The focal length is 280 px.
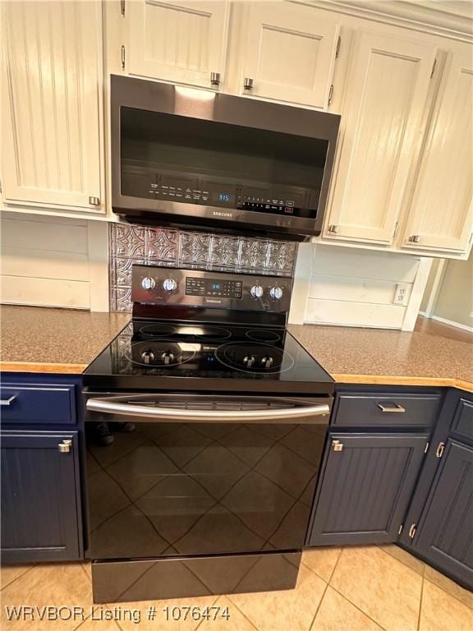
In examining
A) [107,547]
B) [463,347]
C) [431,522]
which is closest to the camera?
[107,547]

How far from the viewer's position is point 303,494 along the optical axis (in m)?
1.07

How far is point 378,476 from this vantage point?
3.94ft

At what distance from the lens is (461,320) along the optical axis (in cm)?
447

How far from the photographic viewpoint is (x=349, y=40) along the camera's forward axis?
1110 millimetres

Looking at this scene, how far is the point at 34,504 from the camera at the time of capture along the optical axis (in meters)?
1.04

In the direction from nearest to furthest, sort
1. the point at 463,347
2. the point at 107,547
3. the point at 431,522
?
the point at 107,547
the point at 431,522
the point at 463,347

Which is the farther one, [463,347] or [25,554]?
[463,347]

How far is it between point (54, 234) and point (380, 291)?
176 centimetres

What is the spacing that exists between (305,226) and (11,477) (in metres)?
1.44

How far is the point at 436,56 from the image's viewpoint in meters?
1.17

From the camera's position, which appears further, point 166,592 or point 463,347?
point 463,347

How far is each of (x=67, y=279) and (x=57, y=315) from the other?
0.19 meters

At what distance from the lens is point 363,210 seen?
128 cm

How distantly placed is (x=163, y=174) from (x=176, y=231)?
0.39 metres

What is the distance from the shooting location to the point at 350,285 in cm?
163

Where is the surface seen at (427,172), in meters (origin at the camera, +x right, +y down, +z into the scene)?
(0.85, -0.64, 1.26)

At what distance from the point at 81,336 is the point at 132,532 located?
75 cm

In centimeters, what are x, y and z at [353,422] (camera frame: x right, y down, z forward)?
(46, 42, 111)

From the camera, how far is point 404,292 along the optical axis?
1.66 m

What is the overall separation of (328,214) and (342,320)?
66cm

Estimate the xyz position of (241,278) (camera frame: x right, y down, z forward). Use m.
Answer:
(0.02, -0.18, 1.43)

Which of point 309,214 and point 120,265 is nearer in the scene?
point 309,214
